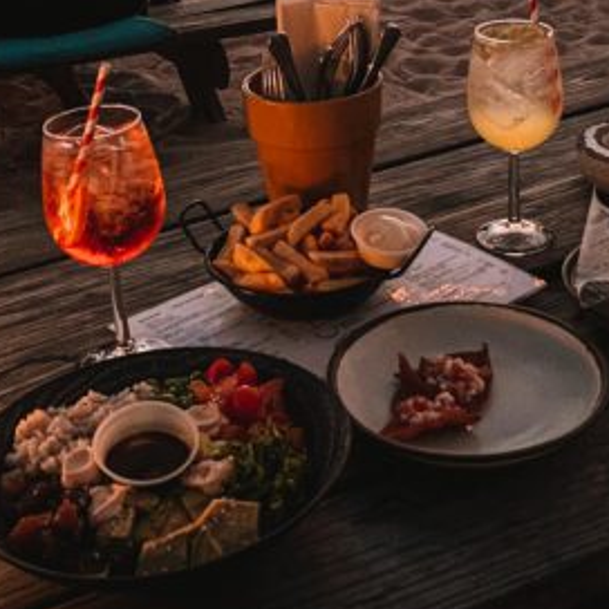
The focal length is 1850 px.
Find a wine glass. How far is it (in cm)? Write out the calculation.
Pixel: (104, 200)
Edge pixels: (83, 108), (124, 354)
Span in the image = √((124 - 83)² + (354 - 108)²) = 249 px
Physical span ≈ 19.0 cm
Depth = focal length · physical span / span in the image = 1850 · 19.0 / 249 = 141.2 cm
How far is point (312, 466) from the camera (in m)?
1.26
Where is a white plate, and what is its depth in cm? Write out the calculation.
Pixel: (518, 392)
Edge pixels: (330, 366), (607, 392)
Span in the image = √((607 - 330)² + (392 - 366)²) = 278 px
Physical span ≈ 20.9 cm
Depth = focal length · physical span / span in the image = 1850 · 20.9 / 278 = 139.1 cm
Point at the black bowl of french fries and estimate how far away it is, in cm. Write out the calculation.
Pixel: (289, 256)
Edge pixels: (184, 231), (395, 278)
Span in the image = √((395 - 184)² + (278 - 231)²) = 216 px
Physical span ≈ 17.2 cm
Depth = focal length · physical span / span in the image = 1850 · 17.2 / 216 = 147.3 cm
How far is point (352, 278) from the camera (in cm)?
146.3
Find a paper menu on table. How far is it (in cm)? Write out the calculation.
Pixel: (319, 336)
Edge pixels: (135, 332), (542, 283)
Span in the image = √((542 - 135)² + (332 - 283)²) = 410 px
Physical span ≈ 33.4 cm
Depth = focal length · physical span / span in the image = 1850 · 33.4 / 410 = 150.7 cm
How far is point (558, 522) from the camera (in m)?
1.25
